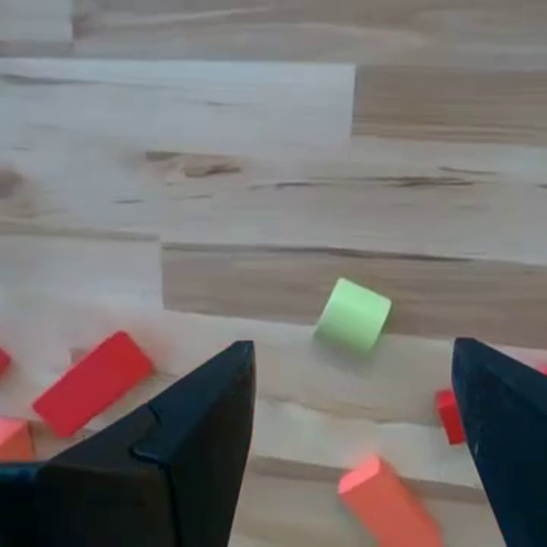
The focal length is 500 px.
(1) How far does the TCP still need to travel forward to reach the level of the green cube located at (351, 316)?
A. 5.1 cm B. 13.4 cm C. 8.3 cm D. 21.7 cm
Solution: B
